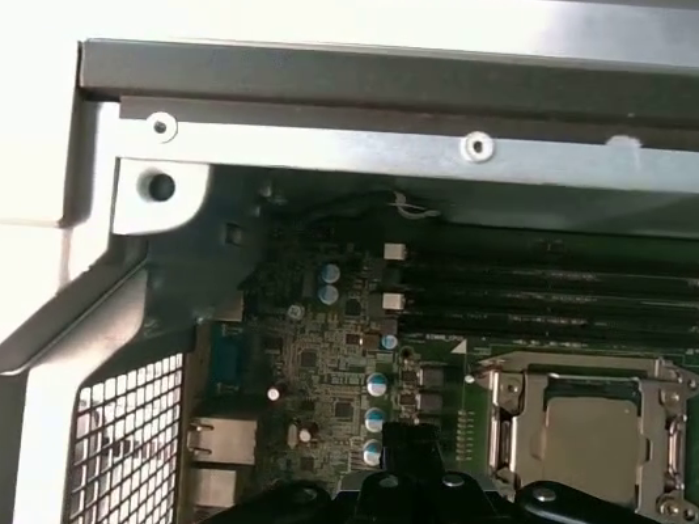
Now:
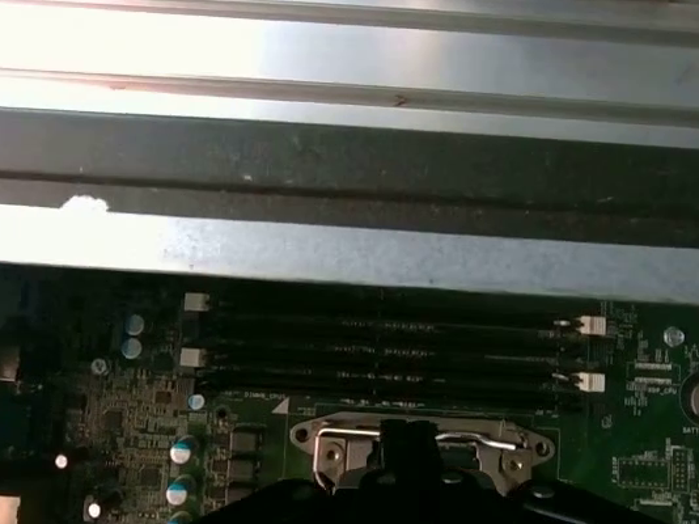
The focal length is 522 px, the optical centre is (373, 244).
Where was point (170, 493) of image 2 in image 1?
[369, 422]
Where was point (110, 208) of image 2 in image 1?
[638, 144]
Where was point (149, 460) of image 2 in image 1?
[342, 395]
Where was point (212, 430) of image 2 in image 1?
[398, 368]
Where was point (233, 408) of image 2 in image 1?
[416, 348]
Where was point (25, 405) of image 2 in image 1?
[232, 345]
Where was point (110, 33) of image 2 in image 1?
[272, 3]
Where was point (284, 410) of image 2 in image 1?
[463, 350]
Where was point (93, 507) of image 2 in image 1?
[304, 434]
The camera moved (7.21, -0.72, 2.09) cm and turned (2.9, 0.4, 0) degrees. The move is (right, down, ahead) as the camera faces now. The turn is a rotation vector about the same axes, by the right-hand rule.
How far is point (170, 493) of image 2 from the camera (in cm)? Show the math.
Same point in image 1: (369, 422)
Lens distortion: small
Corrected for the turn = (369, 422) rotated by (-2.9, -0.4, 0) degrees = (365, 452)
Shift in x = 365 − 170 = 195 px
Pixels from centre = 365 − 373 = -8 px
Depth = (focal length × move right − pixels from centre × move ahead) ÷ shift = (522 × 7.21 − (-8) × 2.09) ÷ 195 = (3763.62 − (-16.72)) ÷ 195 = 3780.34 ÷ 195 = 19.4 cm
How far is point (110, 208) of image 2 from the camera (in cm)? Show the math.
Same point in image 1: (638, 144)
Lens distortion: small
Corrected for the turn = (638, 144) rotated by (-2.9, -0.4, 0) degrees = (631, 171)
Shift in x = 631 − 110 = 521 px
Pixels from centre = 631 − 373 = 258 px
Depth = (focal length × move right − pixels from centre × move ahead) ÷ shift = (522 × 7.21 − 258 × 2.09) ÷ 521 = (3763.62 − 539.22) ÷ 521 = 3224.4 ÷ 521 = 6.2 cm
